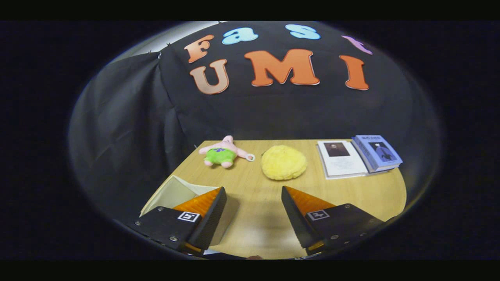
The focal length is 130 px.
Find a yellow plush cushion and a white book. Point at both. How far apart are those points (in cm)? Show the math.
Yellow plush cushion: at (283, 164), depth ~ 38.9 cm
White book: at (342, 163), depth ~ 41.1 cm
Difference in the image plane ~ 25.6 cm
Depth difference = 41.1 - 38.9 = 2.2 cm
Straight-line distance = sqrt(difference in the image plane**2 + depth difference**2) = sqrt(25.6**2 + 2.2**2) = 25.7 cm
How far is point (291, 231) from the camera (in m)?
0.26
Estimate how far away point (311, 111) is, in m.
0.57
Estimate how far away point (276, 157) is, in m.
0.41
